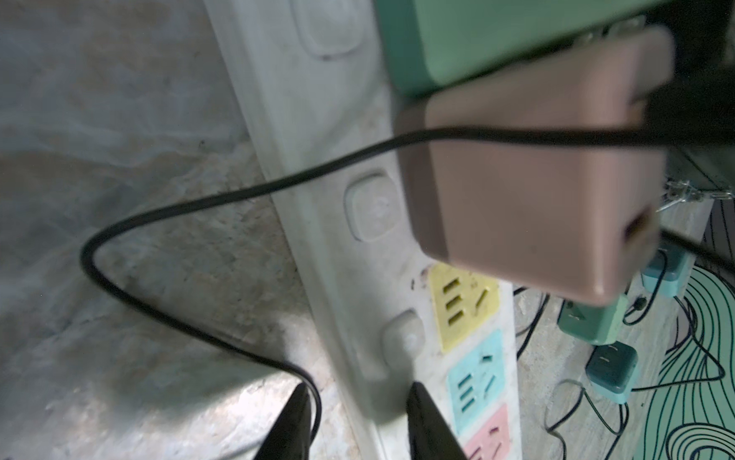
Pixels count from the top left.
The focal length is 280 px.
Measured from the camera, point (49, 40) is 5.9 cm away.
Measured from the camera, point (437, 48) is 5.7 cm away.
Measured from the camera, point (156, 456) is 8.3 cm away.
Measured from the camera, point (83, 106) is 6.4 cm away.
Measured from the camera, point (51, 305) is 6.6 cm away.
Measured from the camera, point (571, 356) is 24.9 cm away.
